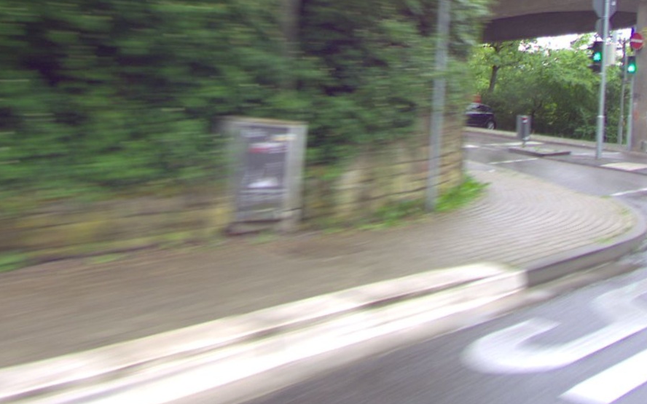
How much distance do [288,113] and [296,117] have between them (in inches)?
31.8

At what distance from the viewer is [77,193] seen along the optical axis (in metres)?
5.53

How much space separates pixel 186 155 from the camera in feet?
21.6

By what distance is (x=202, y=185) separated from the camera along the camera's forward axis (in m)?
6.40

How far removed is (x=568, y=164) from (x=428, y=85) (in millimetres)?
11434

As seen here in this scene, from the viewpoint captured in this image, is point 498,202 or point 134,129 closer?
point 134,129

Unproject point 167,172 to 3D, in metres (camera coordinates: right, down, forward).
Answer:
(-1.38, -0.24, 6.29)

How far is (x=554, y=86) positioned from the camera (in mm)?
44473

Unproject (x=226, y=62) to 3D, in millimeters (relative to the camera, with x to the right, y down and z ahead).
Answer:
(-892, -1216, 6487)

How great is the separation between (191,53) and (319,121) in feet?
6.66

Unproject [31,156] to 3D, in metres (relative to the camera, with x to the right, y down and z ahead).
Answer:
(-2.37, -0.34, 5.64)

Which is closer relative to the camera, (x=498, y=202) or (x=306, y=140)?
(x=306, y=140)

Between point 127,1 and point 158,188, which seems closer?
point 127,1

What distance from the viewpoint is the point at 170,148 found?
6096 millimetres

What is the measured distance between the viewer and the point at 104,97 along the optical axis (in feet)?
20.6

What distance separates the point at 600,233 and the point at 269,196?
12.3 ft

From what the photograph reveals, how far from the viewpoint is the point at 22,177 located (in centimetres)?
541

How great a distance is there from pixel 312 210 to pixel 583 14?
34.0 m

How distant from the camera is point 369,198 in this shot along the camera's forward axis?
27.3 ft

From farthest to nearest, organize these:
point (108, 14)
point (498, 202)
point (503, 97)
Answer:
point (503, 97)
point (498, 202)
point (108, 14)

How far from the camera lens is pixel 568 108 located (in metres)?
45.1

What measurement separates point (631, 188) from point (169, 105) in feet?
35.2

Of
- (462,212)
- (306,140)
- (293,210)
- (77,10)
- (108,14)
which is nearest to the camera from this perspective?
(77,10)
